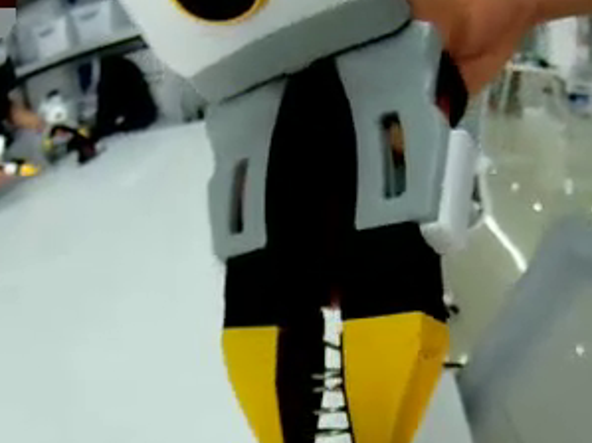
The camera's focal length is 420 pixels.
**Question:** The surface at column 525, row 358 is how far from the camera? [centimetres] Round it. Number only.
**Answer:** 26

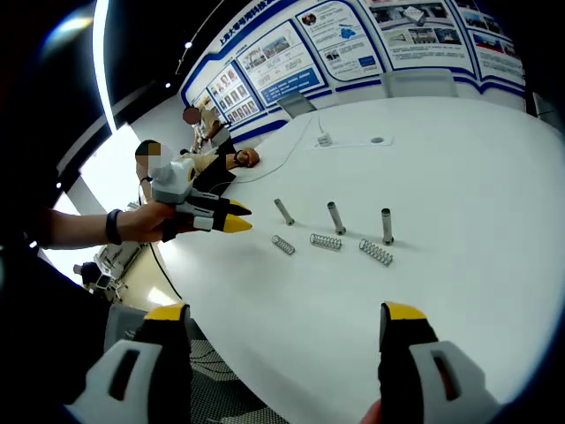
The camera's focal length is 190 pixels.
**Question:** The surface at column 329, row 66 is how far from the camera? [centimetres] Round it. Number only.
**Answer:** 157

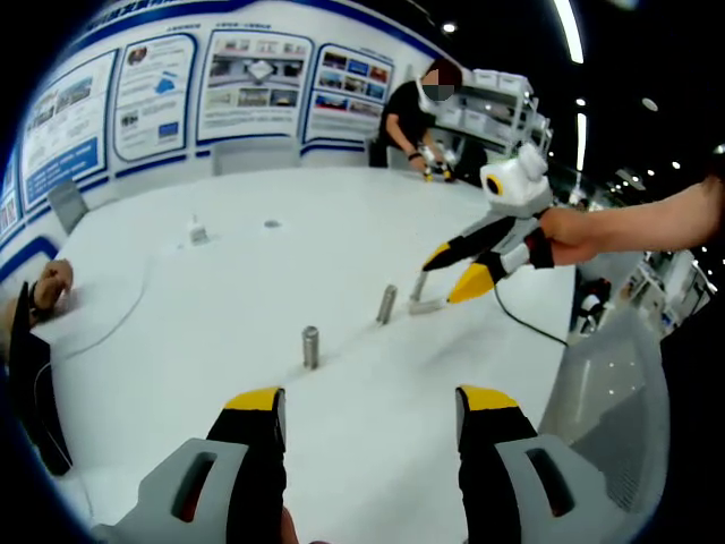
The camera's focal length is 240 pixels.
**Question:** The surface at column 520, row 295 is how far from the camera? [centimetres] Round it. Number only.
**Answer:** 44

